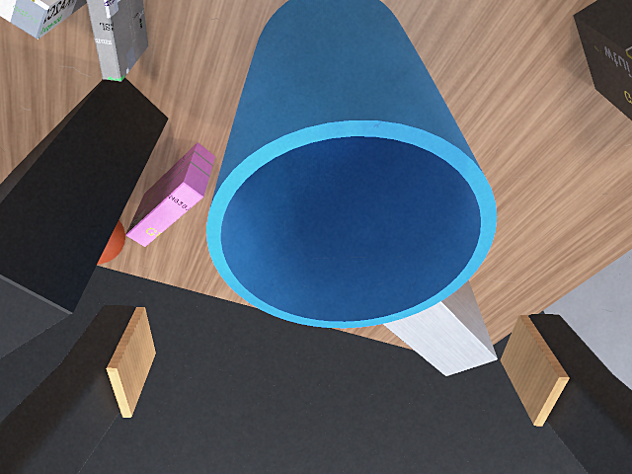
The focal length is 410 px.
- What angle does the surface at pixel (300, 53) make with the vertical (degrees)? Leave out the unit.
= 1
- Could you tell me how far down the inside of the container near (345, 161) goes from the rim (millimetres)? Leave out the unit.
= 145
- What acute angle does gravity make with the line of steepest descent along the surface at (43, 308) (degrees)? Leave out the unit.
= 90
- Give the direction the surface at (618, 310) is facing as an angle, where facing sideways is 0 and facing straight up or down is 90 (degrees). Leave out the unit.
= 0
